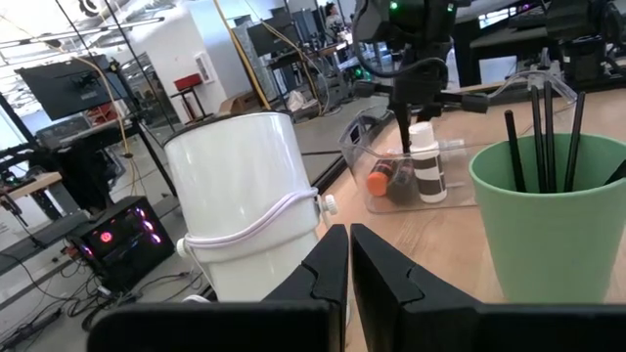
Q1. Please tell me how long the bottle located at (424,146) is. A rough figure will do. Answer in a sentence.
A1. End to end, the bottle located at (424,146) spans about 10 centimetres.

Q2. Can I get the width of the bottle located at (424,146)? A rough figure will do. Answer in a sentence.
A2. To grasp the bottle located at (424,146), the gripper must open about 3 centimetres.

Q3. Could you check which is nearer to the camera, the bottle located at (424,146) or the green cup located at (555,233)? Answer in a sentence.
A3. Comparing the bottle located at (424,146) and the green cup located at (555,233), the smaller distance from the camera belongs to the green cup.

